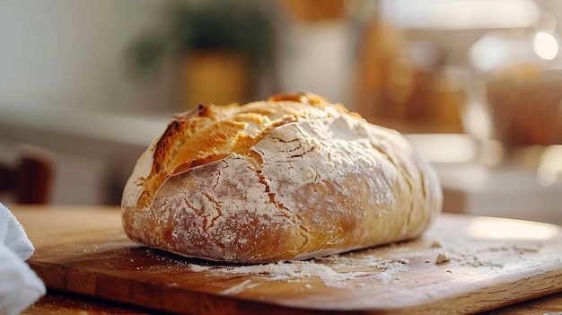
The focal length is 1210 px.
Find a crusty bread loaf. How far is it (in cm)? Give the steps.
Location: (278, 182)
Edge pixels: (125, 188), (437, 179)
Size in the image = √((437 − 125)² + (188 − 179)²) = 312 px
Real size ≈ 23.0 cm
Depth = focal length × real size ÷ size in the image = 1210 × 23.0 ÷ 312 = 89.2 cm
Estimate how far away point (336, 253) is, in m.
0.909
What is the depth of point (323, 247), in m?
0.884
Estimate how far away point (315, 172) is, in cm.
87.8
